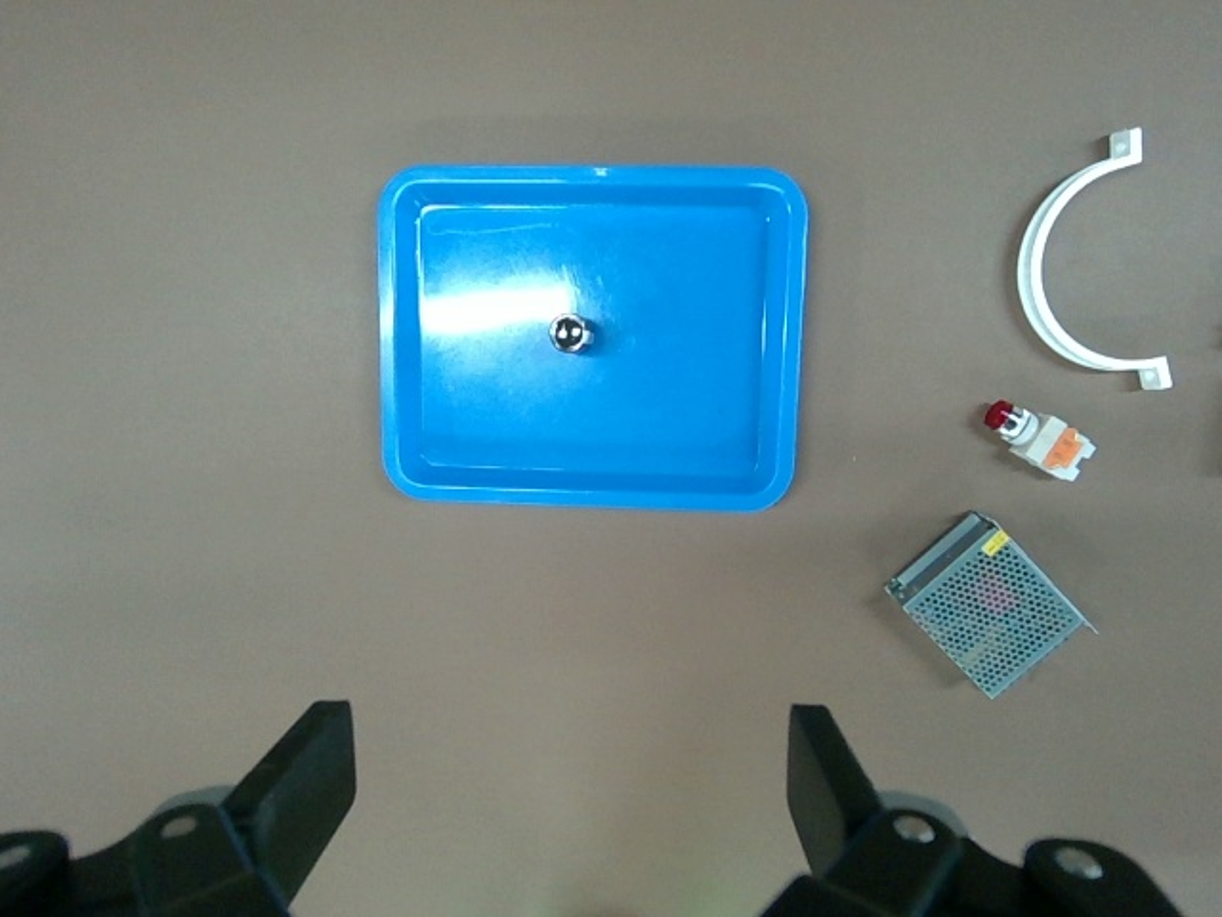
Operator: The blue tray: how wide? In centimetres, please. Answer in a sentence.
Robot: I'd put it at 33.6 centimeters.
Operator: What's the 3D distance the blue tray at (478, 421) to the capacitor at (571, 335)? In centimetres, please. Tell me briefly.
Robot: Best guess: 12.0 centimeters.
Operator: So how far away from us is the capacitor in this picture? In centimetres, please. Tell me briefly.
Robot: Depth: 56.4 centimeters.
